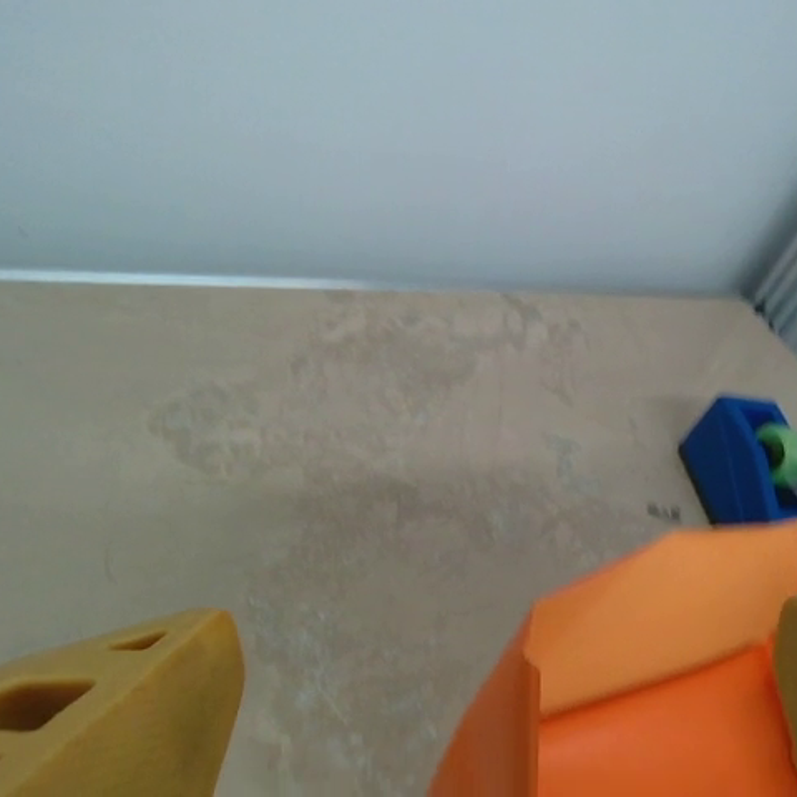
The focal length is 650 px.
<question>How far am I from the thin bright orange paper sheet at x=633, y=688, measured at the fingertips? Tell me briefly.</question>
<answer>132 mm in a straight line.</answer>
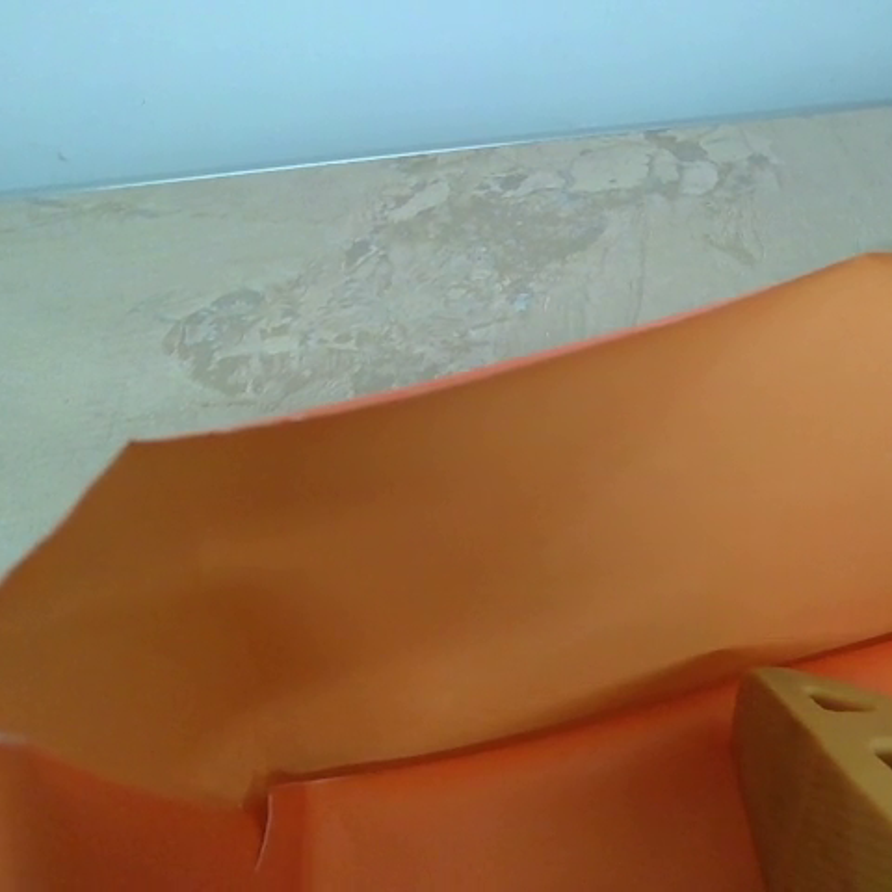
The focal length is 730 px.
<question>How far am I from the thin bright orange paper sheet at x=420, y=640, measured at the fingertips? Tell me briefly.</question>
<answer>22 mm in a straight line.</answer>
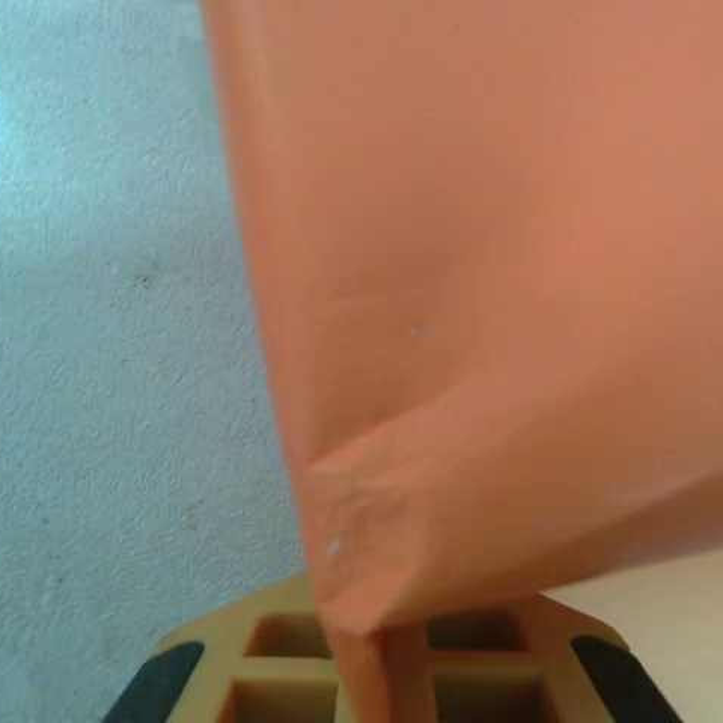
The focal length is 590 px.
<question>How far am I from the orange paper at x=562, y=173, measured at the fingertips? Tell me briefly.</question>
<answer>82 mm in a straight line.</answer>
